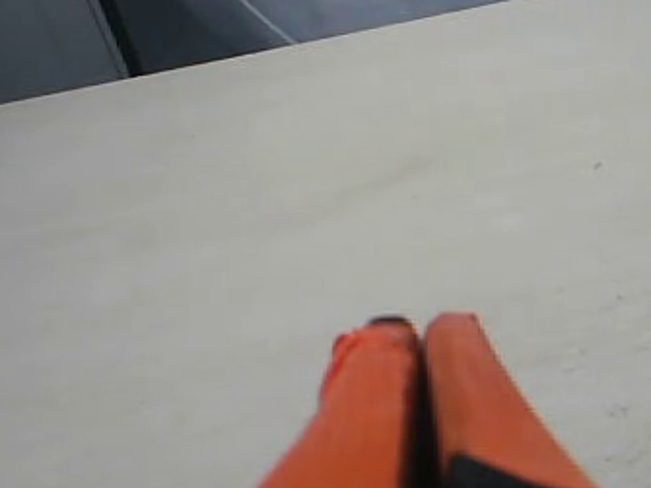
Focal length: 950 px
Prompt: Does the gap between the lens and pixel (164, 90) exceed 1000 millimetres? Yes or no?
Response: No

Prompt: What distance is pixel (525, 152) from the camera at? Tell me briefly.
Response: The camera sees pixel (525, 152) at a depth of 52.0 centimetres.

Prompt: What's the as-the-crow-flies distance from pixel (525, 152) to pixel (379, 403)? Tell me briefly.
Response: A straight line from pixel (525, 152) to pixel (379, 403) would be 44.3 centimetres long.

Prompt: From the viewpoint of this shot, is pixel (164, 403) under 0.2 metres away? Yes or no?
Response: No

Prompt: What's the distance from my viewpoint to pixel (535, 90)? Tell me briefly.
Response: Pixel (535, 90) sits 57.4 centimetres from the camera.

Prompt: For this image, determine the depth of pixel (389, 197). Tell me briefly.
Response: Looking through the camera, pixel (389, 197) is about 51.9 centimetres away.

